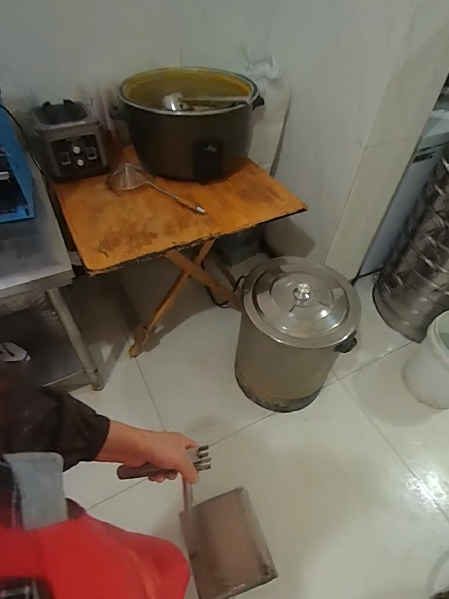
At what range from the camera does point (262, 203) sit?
1.269 m

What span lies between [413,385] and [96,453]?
1.518 meters

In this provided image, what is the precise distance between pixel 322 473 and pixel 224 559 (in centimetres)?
56.8

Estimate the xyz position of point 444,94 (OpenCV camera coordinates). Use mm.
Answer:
(877, -821, 1412)

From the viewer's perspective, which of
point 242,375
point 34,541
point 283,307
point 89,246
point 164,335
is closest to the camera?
point 34,541

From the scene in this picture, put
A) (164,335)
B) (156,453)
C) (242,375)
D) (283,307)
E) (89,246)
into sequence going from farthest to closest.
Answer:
(164,335) > (242,375) > (283,307) > (89,246) > (156,453)

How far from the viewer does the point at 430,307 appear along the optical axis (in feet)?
5.431

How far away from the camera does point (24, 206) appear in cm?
103.5

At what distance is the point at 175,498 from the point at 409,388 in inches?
43.95

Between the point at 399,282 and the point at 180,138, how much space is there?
1188 millimetres

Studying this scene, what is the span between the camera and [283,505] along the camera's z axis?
1.336m

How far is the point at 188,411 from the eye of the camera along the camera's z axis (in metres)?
1.527

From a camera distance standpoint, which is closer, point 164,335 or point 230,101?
point 230,101

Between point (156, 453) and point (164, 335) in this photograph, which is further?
point (164, 335)

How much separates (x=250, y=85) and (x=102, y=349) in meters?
1.230

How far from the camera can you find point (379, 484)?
1388 millimetres

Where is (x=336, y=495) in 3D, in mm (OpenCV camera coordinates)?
(419, 734, 1368)

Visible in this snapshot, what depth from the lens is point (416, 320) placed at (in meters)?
1.742

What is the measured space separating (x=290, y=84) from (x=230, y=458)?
141.3 cm

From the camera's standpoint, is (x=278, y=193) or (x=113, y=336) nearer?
(x=278, y=193)

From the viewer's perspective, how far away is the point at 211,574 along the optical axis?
97.0cm

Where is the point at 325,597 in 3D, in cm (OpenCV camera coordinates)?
(32.0, 93.9, 116.1)

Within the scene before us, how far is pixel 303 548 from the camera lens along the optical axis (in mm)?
1253
